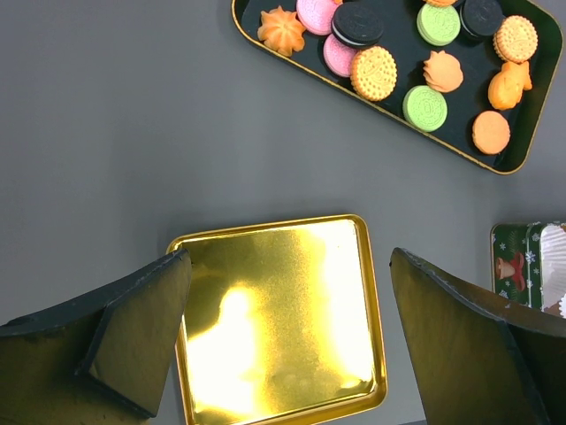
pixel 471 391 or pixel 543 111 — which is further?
pixel 543 111

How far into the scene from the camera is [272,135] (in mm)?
307

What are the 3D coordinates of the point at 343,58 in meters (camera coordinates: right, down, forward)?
(0.050, -0.138, 0.309)

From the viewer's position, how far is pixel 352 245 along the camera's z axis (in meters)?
0.319

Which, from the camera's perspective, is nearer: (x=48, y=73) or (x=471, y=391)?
(x=471, y=391)

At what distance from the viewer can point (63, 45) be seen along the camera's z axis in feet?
0.891

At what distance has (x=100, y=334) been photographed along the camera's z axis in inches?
3.16

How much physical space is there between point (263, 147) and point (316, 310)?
0.152 metres

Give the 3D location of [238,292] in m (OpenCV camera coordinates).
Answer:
(-0.042, 0.068, 0.296)

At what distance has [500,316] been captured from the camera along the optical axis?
0.076 metres

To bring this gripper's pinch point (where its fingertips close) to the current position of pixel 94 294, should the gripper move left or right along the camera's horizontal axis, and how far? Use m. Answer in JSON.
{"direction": "left", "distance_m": 0.054}

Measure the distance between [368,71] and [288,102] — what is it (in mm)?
76

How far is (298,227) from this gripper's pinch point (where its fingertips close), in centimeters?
16.0

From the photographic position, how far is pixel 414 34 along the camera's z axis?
338 millimetres

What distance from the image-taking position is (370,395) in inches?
12.50

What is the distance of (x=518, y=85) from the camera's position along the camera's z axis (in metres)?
0.345

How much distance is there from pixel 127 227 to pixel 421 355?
9.53 inches

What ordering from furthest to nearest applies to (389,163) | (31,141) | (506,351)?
(389,163) → (31,141) → (506,351)

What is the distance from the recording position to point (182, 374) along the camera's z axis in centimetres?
28.2

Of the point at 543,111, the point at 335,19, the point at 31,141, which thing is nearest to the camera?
the point at 31,141

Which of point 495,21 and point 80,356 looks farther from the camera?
point 495,21

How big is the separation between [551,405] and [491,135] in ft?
1.127

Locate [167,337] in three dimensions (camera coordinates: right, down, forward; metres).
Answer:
(-0.043, 0.044, 0.122)

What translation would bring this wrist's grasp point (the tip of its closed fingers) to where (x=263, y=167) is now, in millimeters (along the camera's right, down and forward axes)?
(-23, -59, 155)

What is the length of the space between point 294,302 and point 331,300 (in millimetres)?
34

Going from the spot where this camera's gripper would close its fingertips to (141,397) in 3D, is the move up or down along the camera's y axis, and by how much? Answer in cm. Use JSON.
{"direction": "down", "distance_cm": 3.6}

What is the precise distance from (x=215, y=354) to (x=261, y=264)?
0.278 ft
